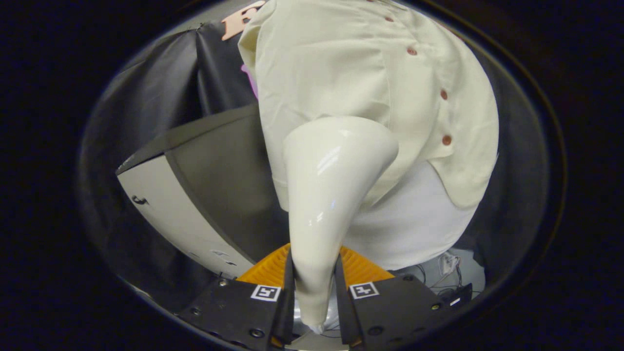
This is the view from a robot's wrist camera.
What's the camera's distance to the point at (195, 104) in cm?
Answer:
44.2
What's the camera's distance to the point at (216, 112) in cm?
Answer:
48.6
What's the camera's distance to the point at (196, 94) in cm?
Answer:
41.6
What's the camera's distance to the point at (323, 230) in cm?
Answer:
10.2
